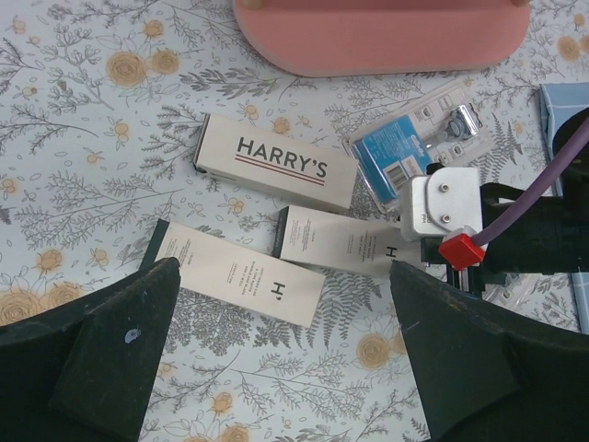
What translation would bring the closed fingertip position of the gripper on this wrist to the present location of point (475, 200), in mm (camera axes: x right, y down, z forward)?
(118, -33, 72)

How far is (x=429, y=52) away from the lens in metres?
0.436

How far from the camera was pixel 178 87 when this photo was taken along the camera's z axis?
390 millimetres

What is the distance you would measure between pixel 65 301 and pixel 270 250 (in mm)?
207

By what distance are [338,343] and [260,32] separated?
1.152 feet

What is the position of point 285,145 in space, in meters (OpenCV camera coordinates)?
(-0.002, -0.081, 0.374)

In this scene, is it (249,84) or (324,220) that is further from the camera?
(249,84)

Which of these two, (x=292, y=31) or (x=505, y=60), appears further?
(x=505, y=60)

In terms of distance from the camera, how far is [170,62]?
15.39 inches

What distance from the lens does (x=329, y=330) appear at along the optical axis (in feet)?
1.318

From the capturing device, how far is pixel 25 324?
8.0cm

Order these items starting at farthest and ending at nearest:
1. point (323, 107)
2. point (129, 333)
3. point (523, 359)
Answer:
point (323, 107) → point (129, 333) → point (523, 359)

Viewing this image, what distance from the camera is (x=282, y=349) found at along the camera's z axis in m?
0.388

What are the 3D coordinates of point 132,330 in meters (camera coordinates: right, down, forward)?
(-0.046, 0.031, 0.105)

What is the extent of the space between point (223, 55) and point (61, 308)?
37.8cm

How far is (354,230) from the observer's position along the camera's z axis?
38.3 cm

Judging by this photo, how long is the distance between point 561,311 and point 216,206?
0.472 meters

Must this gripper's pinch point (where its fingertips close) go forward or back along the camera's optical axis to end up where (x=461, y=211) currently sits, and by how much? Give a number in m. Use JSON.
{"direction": "forward", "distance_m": 0.071}

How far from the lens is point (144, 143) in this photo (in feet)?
1.235

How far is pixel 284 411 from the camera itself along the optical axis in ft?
1.252

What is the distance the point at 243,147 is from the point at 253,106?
0.071 meters

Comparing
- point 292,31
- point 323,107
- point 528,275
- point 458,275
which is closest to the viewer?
point 458,275

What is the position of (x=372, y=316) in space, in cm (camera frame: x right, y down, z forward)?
(9.8, 10.6, 41.5)

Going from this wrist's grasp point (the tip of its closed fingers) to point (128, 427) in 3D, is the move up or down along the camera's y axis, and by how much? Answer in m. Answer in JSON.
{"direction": "down", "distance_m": 0.041}

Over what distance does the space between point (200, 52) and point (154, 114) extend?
89 mm

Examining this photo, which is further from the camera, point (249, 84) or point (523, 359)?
point (249, 84)

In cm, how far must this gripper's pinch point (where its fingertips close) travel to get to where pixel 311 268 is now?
25.6
